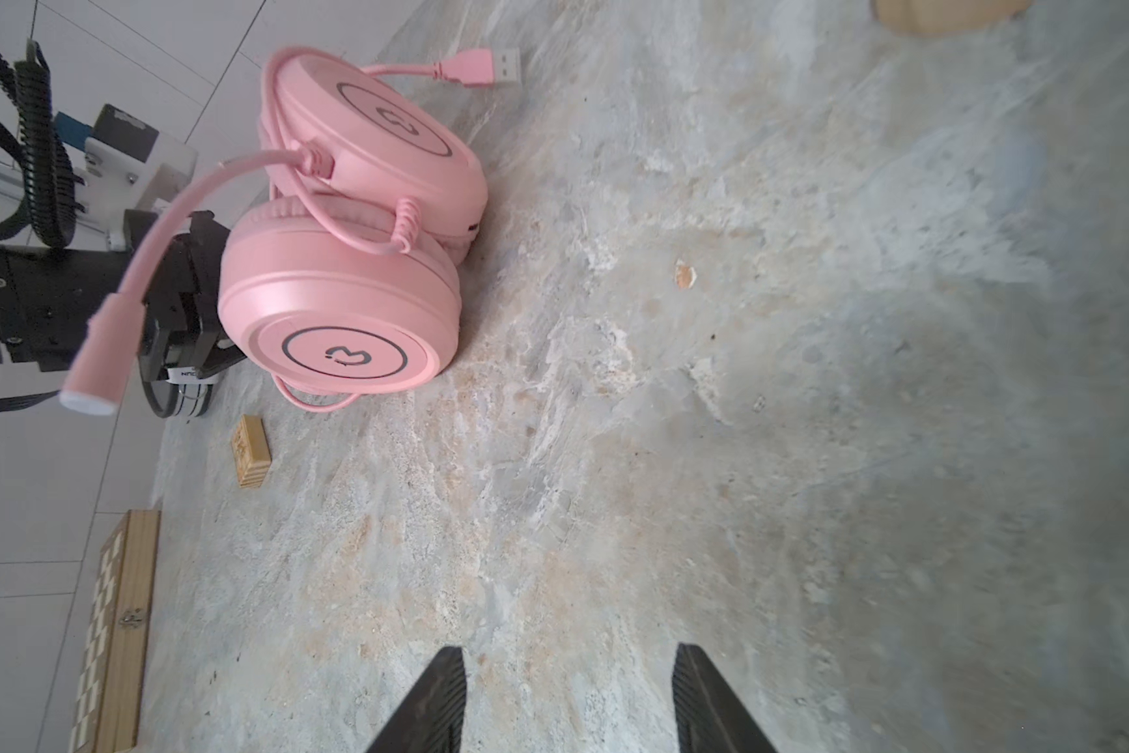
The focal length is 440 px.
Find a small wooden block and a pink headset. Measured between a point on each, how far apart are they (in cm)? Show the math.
Small wooden block: at (252, 454), depth ≈ 36.0 cm
Pink headset: at (338, 275), depth ≈ 17.3 cm
Offset in the image plane ≈ 18.5 cm
Depth offset = 36.0 - 17.3 = 18.7 cm
Straight-line distance = √(offset in the image plane² + depth offset²) = √(18.5² + 18.7²) = 26.3 cm
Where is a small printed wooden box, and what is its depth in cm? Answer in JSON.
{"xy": [109, 685], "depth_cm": 44.7}
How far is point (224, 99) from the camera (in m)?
0.48
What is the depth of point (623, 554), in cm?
15.8
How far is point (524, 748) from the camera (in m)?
0.17
